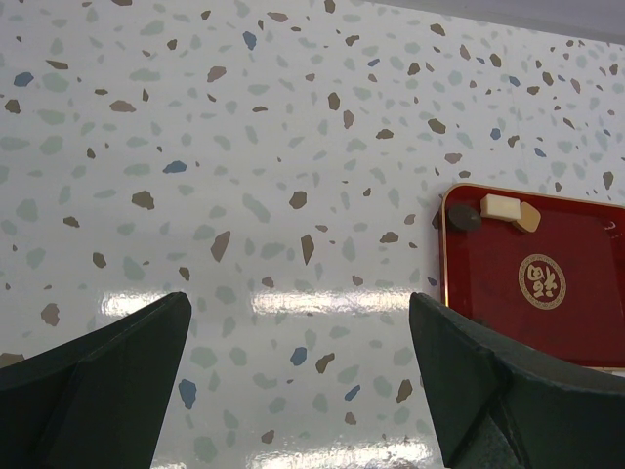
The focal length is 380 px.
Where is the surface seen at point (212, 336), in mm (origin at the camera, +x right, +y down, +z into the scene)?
(-84, 78, 300)

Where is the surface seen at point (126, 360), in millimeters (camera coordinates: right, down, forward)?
(-50, 32, 98)

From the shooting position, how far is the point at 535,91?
44.4 cm

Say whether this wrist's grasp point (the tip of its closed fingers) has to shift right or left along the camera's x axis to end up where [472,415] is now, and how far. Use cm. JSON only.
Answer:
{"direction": "right", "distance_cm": 4.5}

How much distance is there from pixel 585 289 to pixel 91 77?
1.691 feet

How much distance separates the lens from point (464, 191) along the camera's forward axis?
0.37 meters

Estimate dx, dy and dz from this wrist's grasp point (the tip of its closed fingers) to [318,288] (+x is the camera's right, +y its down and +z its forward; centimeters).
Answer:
(0.8, 1.9, 18.0)

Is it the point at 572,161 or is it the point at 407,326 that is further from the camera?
the point at 572,161

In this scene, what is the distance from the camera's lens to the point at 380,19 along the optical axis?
42.0cm

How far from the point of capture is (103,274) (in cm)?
29.4

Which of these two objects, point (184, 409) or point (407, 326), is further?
point (407, 326)

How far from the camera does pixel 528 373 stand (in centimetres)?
7.1

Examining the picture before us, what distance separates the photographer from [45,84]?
32.1 centimetres

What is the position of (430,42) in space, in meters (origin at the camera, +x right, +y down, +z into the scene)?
(0.126, -0.221, 0.427)

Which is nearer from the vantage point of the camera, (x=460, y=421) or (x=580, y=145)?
(x=460, y=421)

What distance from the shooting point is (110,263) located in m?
0.30

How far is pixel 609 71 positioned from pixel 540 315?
1.132 feet

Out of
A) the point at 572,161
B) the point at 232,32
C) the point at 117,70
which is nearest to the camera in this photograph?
the point at 117,70

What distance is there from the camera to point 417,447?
0.31 meters

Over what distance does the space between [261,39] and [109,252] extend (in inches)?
9.84

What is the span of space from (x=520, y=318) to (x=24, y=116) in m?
0.47

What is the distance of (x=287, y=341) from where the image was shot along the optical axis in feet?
1.02

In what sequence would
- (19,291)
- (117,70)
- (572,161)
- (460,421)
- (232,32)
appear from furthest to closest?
(572,161) → (232,32) → (117,70) → (19,291) → (460,421)

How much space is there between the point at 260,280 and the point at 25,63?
0.27m

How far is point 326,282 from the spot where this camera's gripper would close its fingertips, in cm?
18.4

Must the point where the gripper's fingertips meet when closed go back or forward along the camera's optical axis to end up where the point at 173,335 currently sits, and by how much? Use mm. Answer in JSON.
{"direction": "back", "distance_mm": 19}
